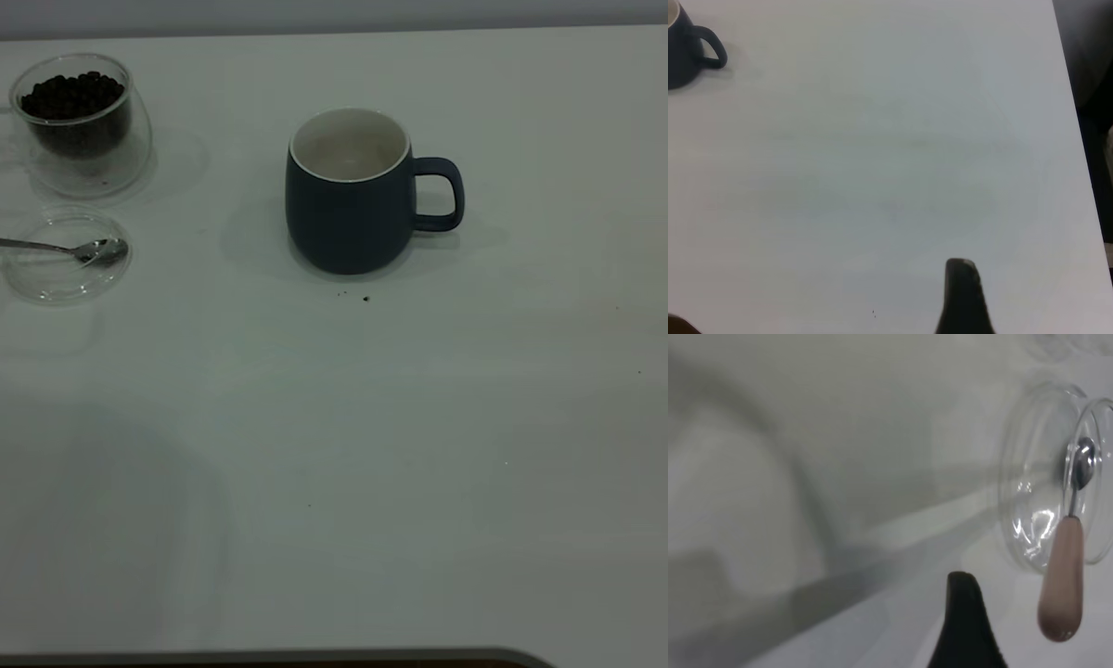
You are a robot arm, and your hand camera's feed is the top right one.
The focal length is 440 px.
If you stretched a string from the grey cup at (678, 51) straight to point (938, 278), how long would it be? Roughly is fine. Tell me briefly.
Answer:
My estimate is 386 mm.
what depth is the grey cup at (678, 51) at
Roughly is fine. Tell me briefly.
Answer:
The depth is 509 mm.
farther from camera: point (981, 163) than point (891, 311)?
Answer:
yep
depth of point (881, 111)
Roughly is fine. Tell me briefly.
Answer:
I'd say 564 mm.
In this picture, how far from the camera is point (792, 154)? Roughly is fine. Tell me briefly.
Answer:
Its depth is about 524 mm.
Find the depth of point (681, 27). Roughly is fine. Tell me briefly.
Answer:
Around 492 mm.
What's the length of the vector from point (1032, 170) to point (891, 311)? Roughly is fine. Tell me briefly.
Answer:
~240 mm
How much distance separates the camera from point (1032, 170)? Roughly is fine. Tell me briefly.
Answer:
539 mm from the camera.
